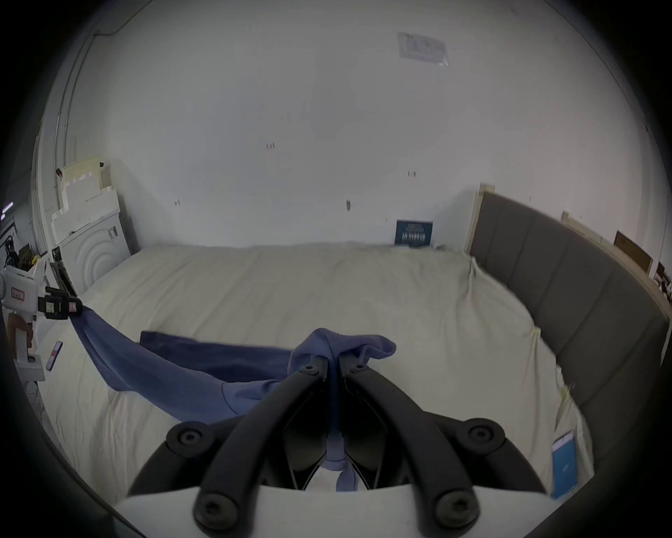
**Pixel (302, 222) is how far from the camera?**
35.6 inches.

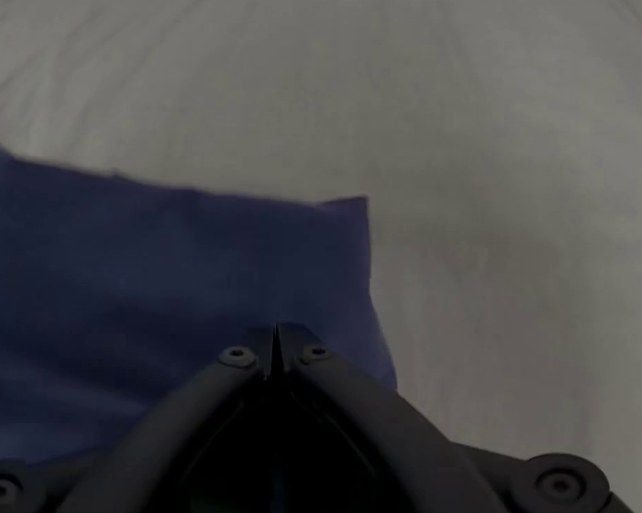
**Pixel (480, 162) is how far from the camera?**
8.2 inches.

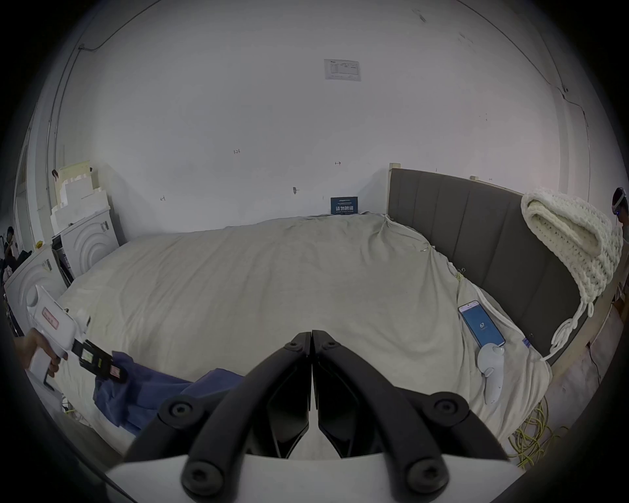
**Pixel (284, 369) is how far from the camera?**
2.6 inches.

